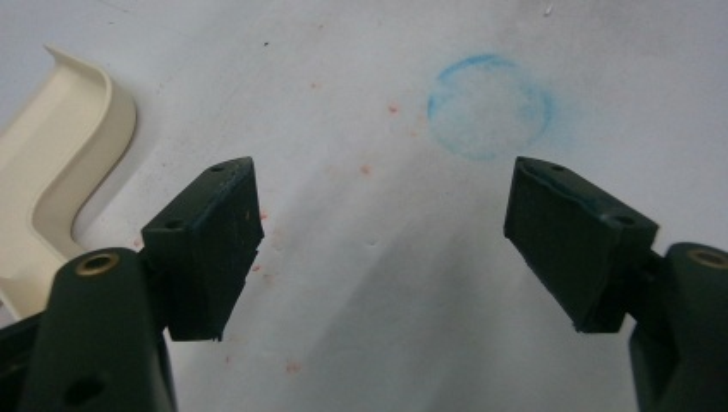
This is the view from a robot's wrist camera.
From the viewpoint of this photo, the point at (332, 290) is 130 mm away.
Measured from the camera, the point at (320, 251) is 137 mm away.
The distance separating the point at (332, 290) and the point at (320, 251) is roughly 16 mm.
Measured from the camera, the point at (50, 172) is 192 mm away.
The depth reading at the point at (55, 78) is 218 mm.
